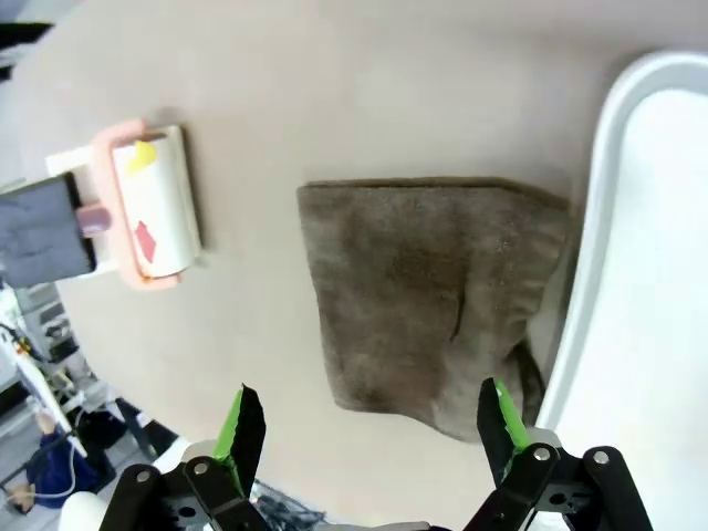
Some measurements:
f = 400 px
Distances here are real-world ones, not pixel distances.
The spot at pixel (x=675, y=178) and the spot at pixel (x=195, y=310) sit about 15.6 in from each other.
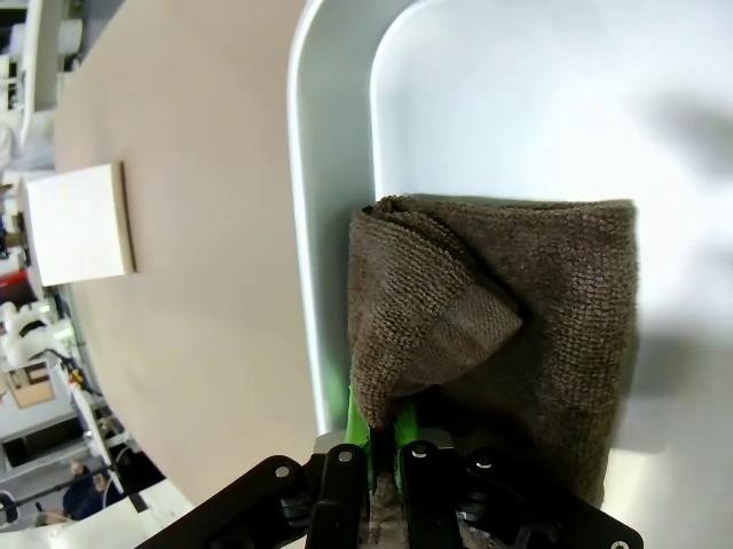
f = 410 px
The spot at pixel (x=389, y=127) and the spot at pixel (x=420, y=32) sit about 1.4 in from each other.
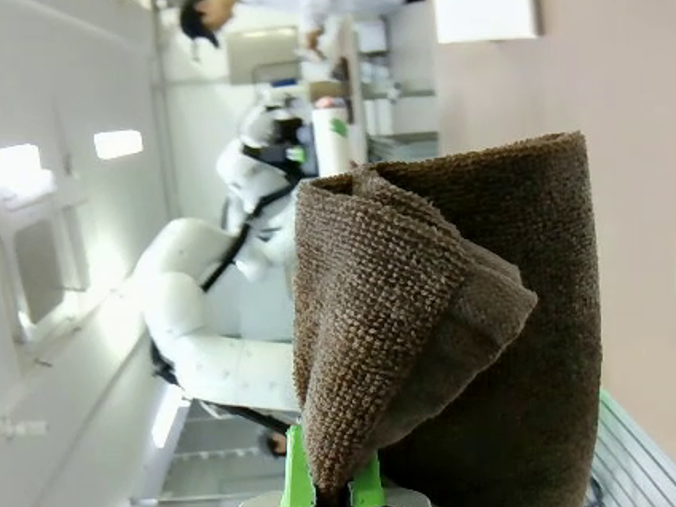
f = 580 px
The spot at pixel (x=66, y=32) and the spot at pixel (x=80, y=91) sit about 17.9 in from each other.
